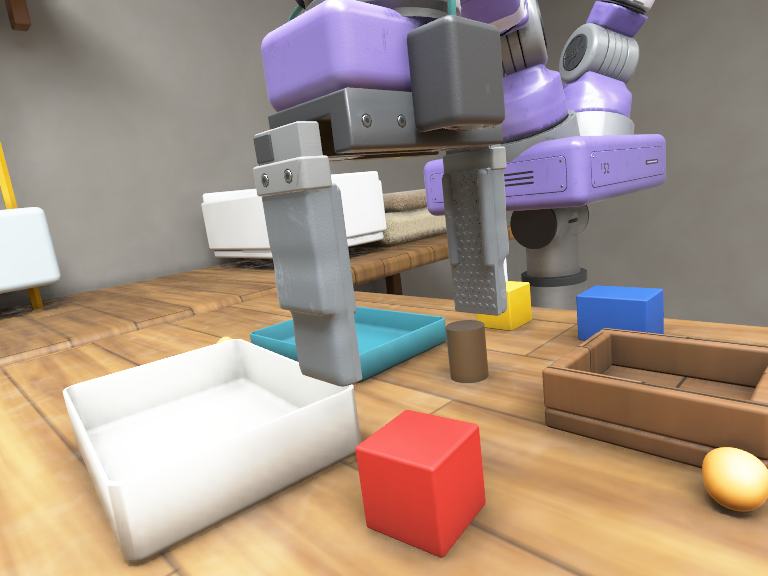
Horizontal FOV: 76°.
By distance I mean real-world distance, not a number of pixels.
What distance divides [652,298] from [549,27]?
292.7 cm

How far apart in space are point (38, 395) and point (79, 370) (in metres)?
0.082

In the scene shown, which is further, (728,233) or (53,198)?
(728,233)

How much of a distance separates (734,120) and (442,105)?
2845 mm

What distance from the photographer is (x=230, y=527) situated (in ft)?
0.949

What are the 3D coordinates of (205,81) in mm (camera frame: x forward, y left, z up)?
(1876, 680, 786)

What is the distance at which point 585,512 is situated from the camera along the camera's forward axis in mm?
265

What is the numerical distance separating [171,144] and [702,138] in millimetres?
2476

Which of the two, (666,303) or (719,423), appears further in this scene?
(666,303)

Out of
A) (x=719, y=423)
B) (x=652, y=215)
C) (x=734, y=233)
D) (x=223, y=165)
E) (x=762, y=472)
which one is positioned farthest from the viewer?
(x=652, y=215)

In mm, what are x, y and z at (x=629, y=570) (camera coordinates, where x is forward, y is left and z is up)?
(224, -112, -128)

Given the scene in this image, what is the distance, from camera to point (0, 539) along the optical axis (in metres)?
0.305

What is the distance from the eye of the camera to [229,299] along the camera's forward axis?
45.80 inches

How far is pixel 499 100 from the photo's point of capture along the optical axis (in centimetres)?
18.7

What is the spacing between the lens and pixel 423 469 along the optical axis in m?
0.238

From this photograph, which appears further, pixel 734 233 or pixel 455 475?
pixel 734 233

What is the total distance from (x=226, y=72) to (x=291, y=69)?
200.2cm

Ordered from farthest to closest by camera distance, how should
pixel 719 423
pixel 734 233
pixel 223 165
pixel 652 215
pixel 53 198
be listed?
pixel 652 215 → pixel 734 233 → pixel 223 165 → pixel 53 198 → pixel 719 423

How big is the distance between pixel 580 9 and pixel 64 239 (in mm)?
2783

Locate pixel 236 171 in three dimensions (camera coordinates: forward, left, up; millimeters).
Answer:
(1984, 594, 469)

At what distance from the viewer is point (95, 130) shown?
1.627 meters

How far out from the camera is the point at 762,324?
2.464 m

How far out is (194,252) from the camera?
188.1 centimetres
